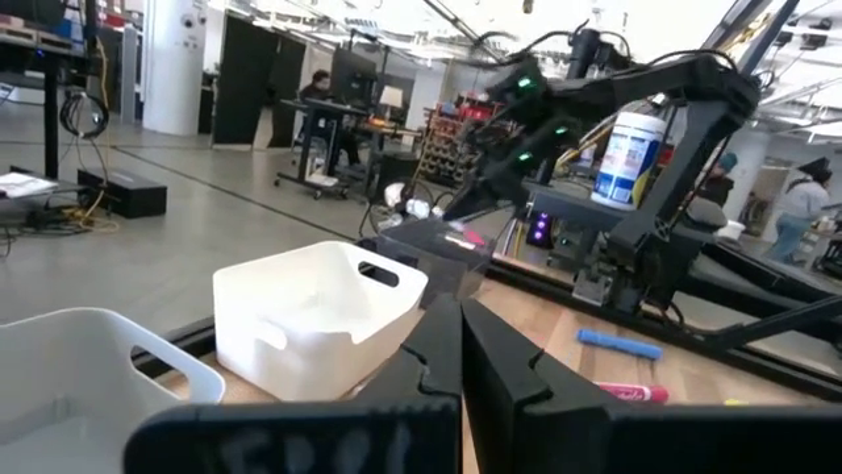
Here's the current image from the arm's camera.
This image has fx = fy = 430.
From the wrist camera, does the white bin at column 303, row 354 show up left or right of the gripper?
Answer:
Left
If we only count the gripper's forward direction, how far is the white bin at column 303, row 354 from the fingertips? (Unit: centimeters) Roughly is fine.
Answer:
17 cm
